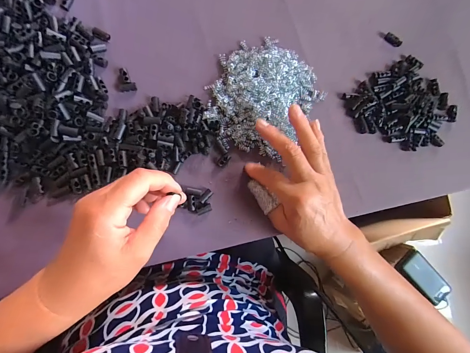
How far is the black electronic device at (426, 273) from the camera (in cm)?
70.4
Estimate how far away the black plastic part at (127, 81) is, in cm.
29.6
